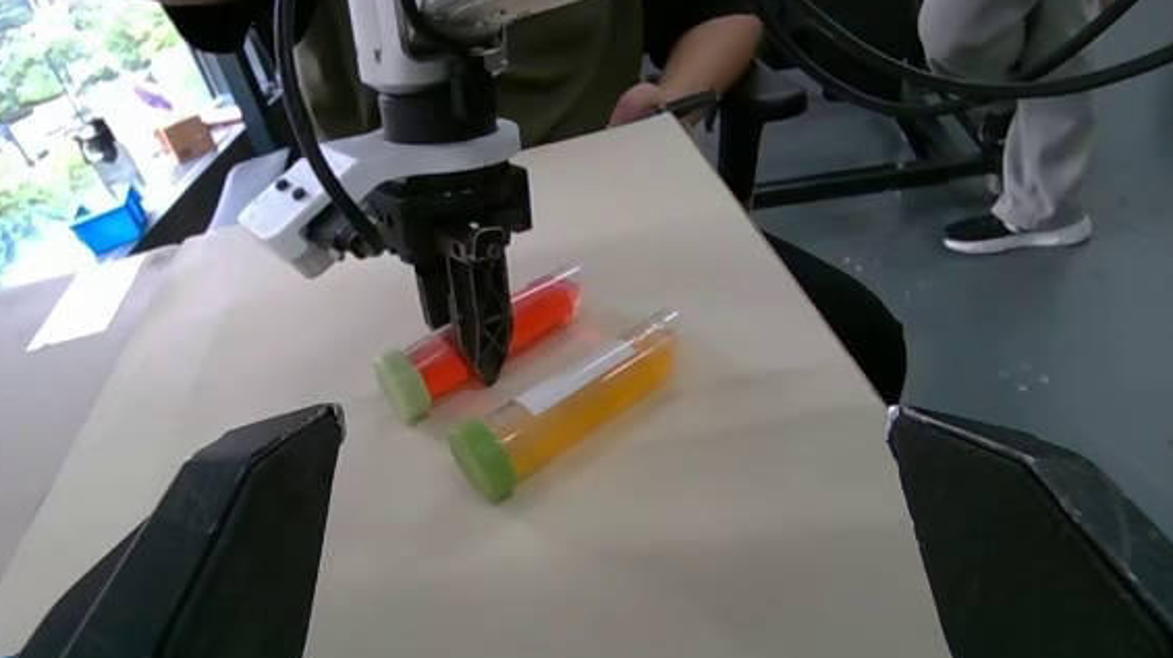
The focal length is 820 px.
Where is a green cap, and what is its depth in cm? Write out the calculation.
Position in the image: (478, 451)
Edges: (461, 427), (507, 496)
Size in the image = sqrt((507 - 461)**2 + (496 - 427)**2) = 83 px
Actual size ~ 3.5 cm
Depth = focal length * actual size / size in the image = 820 * 3.5 / 83 = 34.6 cm
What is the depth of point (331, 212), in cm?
35.3
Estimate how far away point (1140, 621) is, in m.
0.061
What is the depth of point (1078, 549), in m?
0.068
